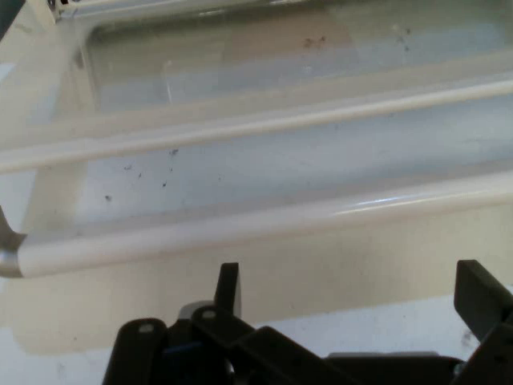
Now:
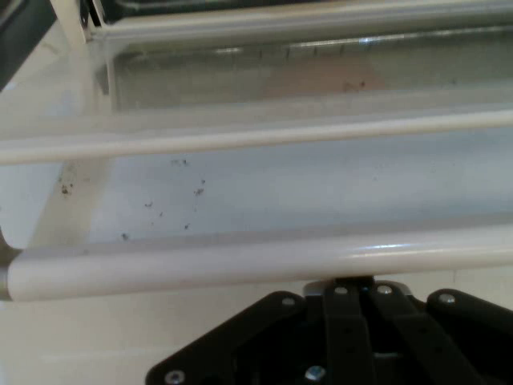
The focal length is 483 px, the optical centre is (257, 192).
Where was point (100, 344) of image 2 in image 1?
[91, 307]
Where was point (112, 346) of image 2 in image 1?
[102, 308]
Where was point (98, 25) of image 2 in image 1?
[66, 3]
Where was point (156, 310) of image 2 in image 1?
[141, 273]
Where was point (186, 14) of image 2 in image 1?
out of view
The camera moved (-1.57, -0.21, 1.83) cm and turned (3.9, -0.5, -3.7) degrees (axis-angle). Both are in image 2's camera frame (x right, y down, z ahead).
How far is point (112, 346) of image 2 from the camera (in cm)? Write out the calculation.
Match in image 1: (102, 308)
Lens distortion: small
Without the rotation = (102, 308) rotated by (-3.9, 0.5, 3.7) degrees = (96, 333)
Shift in x = 96 - 112 = -16 px
Pixels from centre = 96 - 257 = -161 px
Depth = (focal length · move right - pixels from centre · move ahead) / shift = (483 · (-1.57) - (-161) · 1.83) / (-16) = (-758.31 - (-294.63)) / (-16) = -463.68 / (-16) = 29.0 cm
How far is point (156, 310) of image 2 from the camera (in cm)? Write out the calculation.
Match in image 1: (141, 273)
Lens distortion: small
Without the rotation = (141, 273) rotated by (-3.9, 0.5, 3.7) degrees = (138, 299)
Shift in x = 138 - 156 = -18 px
Pixels from centre = 138 - 257 = -119 px
Depth = (focal length · move right - pixels from centre · move ahead) / shift = (483 · (-1.57) - (-119) · 1.83) / (-18) = (-758.31 - (-217.77)) / (-18) = -540.54 / (-18) = 30.0 cm
